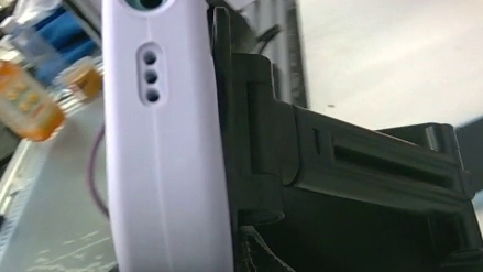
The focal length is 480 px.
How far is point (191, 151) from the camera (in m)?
0.081
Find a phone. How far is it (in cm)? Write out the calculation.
Pixel: (167, 183)
Edges: (106, 113), (216, 101)
Apparent size = √((216 − 106)² + (113 − 101)²) = 111 px
Physical size ≈ 1.9 cm
Distance = focal length × physical size ÷ apparent size = 480 × 1.9 ÷ 111 = 8.2 cm
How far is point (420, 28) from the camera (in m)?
0.502
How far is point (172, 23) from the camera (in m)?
0.086
